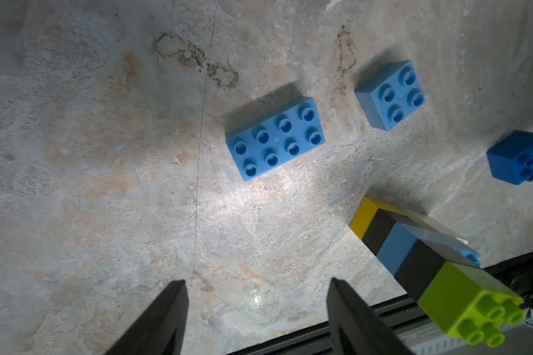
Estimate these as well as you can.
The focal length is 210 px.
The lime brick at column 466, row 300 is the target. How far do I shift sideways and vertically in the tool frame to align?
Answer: Right: 11.4 centimetres, then down: 2.3 centimetres
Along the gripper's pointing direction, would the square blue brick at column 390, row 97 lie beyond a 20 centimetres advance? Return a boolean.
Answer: False
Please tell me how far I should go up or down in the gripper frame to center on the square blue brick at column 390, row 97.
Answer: Up: 6.5 centimetres
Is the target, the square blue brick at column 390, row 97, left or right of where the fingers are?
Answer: Right
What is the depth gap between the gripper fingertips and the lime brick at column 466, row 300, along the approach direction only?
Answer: 1.0 centimetres
